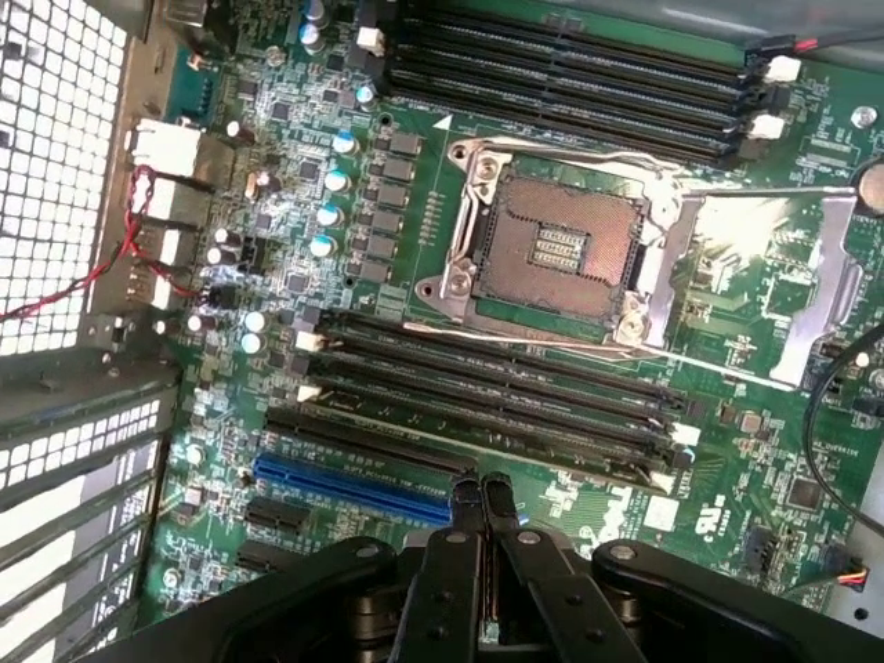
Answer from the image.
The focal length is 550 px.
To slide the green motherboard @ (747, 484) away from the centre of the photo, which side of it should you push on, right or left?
Left.
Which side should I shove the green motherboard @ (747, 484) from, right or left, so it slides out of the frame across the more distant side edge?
Right.
